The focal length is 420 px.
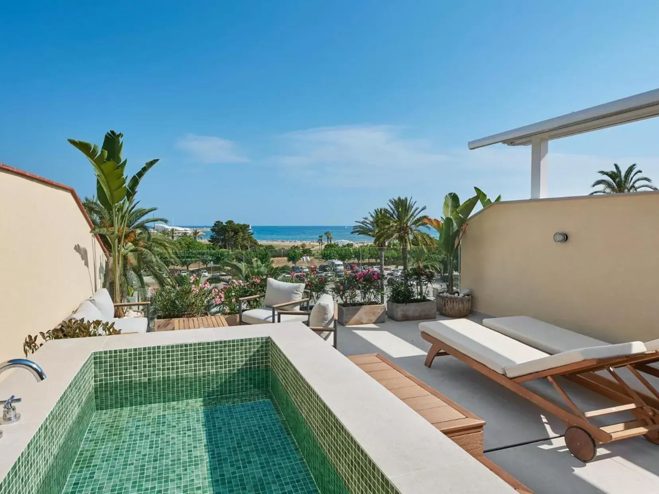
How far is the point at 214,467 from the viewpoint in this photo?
8.74 feet

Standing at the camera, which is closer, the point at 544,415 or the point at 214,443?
the point at 214,443

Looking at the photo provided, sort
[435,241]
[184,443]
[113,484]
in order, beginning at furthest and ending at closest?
1. [435,241]
2. [184,443]
3. [113,484]

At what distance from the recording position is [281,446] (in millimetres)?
2936

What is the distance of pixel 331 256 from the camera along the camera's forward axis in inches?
366

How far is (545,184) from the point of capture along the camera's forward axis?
6.83 metres

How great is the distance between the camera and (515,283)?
23.5 feet

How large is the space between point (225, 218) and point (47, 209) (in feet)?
178

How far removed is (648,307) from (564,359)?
271 cm

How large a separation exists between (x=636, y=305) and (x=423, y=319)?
3.31m

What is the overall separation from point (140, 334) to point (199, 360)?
2.46 feet

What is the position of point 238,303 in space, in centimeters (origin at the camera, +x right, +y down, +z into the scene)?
(-139, 87, 639)

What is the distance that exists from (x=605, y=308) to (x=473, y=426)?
4027mm

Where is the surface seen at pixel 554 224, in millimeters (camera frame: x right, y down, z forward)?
(3445, -339, 6410)

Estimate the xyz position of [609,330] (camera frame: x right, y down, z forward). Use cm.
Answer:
(377, 113, 565)

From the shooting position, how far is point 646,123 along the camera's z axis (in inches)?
238

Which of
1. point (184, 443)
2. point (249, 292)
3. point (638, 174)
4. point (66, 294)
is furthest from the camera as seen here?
point (638, 174)

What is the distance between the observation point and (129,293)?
26.6 feet

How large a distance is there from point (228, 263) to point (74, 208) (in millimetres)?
2873

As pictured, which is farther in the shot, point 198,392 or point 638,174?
point 638,174

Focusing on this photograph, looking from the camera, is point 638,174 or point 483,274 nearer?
point 483,274

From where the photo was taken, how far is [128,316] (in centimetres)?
713

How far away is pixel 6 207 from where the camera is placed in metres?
4.08
